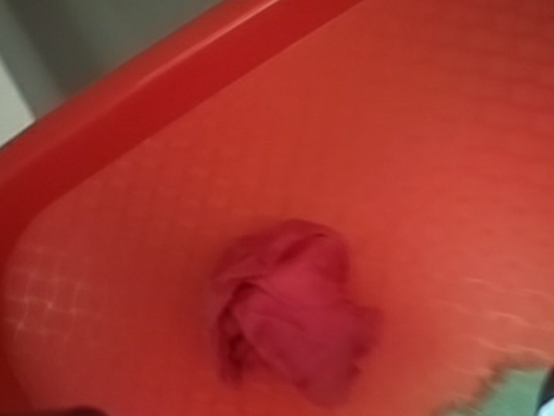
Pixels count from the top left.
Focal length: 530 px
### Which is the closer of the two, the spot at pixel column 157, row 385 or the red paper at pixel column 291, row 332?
The red paper at pixel column 291, row 332

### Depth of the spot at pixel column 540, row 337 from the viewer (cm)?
Roughly 14.0cm

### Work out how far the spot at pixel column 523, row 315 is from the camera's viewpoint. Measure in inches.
Roughly 5.6in

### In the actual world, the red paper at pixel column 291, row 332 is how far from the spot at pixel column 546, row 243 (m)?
Roughly 0.081m

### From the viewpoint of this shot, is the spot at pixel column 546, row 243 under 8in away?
Yes

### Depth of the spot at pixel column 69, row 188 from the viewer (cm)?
Roughly 16.7cm

